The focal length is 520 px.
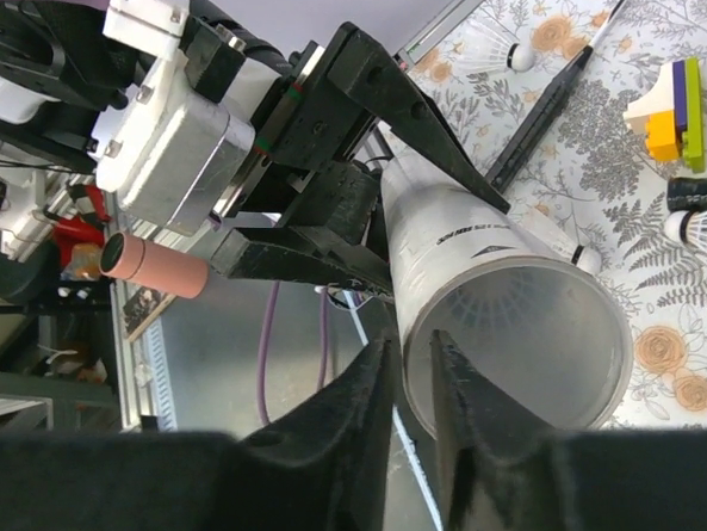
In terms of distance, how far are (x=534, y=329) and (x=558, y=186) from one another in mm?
355

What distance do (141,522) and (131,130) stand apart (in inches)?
6.01

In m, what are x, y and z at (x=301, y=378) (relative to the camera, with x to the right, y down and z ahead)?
(-0.062, 0.138, 0.635)

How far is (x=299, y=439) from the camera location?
0.073 meters

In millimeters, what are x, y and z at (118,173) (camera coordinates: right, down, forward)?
(-70, -28, 165)

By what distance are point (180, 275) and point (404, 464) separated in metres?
0.453

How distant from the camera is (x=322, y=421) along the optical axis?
0.080 meters

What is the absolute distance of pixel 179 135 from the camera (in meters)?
0.153

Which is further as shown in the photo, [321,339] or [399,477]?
[321,339]

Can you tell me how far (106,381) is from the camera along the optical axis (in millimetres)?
2482

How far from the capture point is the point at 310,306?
0.661 meters

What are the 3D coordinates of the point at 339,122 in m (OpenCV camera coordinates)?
(-0.006, -0.063, 0.230)

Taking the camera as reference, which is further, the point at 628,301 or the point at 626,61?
the point at 626,61

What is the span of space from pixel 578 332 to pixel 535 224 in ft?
1.168

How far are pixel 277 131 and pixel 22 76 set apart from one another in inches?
6.13

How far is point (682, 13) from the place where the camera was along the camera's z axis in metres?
0.463

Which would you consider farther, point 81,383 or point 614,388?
point 81,383

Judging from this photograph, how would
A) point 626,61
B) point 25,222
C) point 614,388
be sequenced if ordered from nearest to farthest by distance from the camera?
point 614,388 < point 626,61 < point 25,222

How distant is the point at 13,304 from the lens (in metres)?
1.731

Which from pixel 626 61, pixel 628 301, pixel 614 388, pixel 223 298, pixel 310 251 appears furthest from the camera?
pixel 223 298

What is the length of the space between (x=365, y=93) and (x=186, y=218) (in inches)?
3.29

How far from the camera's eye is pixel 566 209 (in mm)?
481

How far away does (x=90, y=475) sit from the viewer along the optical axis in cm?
3.4
